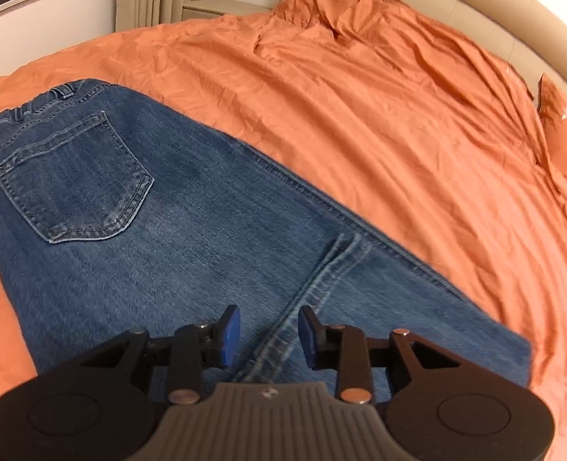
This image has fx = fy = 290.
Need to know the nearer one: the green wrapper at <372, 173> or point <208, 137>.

Not found.

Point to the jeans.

<157, 233>

